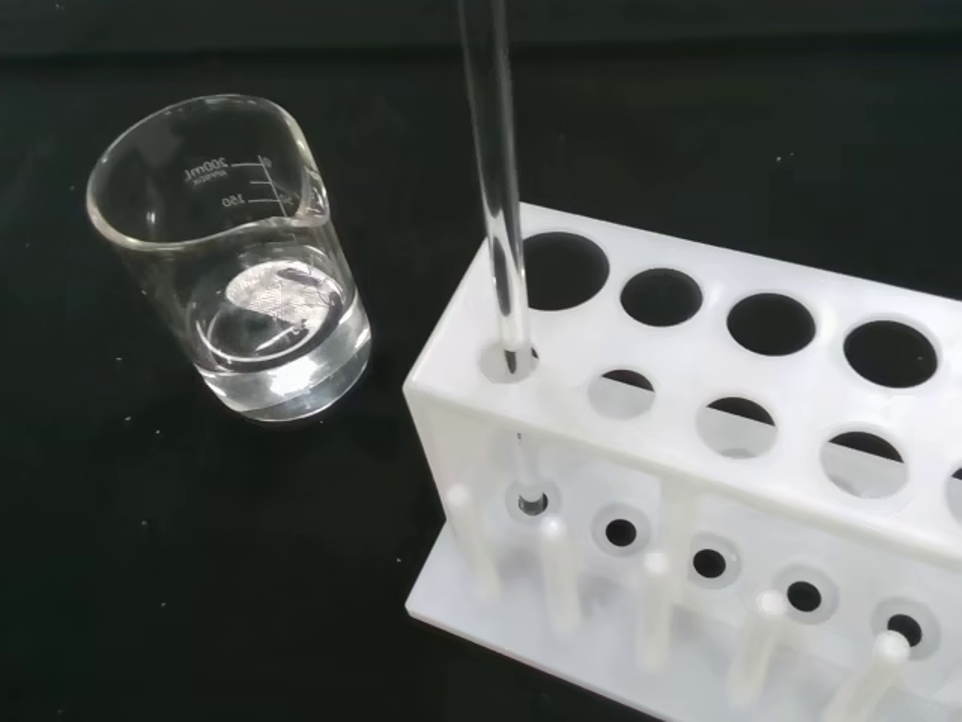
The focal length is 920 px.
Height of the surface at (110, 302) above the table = 0.0 cm.
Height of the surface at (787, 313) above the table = 8.6 cm.
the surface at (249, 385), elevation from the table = 2.3 cm.
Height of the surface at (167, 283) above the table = 7.9 cm.
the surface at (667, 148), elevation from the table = 0.0 cm.
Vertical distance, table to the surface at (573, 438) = 9.0 cm.
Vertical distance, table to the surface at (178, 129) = 9.2 cm.
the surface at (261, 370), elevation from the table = 3.0 cm.
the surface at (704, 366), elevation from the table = 9.0 cm.
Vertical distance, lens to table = 28.3 cm.
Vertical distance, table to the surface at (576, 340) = 9.0 cm.
